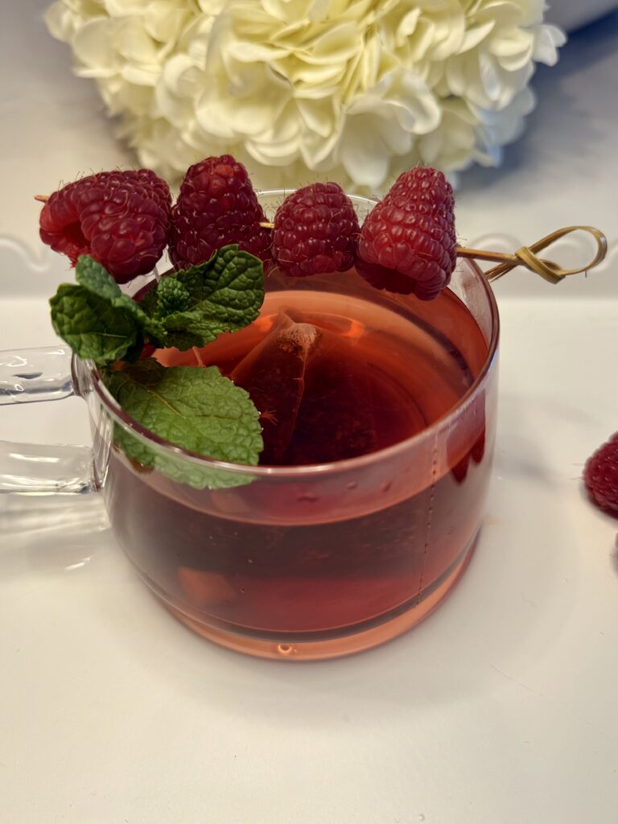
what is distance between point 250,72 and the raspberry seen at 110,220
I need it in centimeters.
About 12.3 cm.

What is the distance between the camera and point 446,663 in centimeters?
It's about 29.7 cm away.

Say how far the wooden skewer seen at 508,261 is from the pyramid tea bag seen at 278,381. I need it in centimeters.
That's roughly 5.7 cm.

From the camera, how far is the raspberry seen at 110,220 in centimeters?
It's roughly 26.8 cm from the lens.

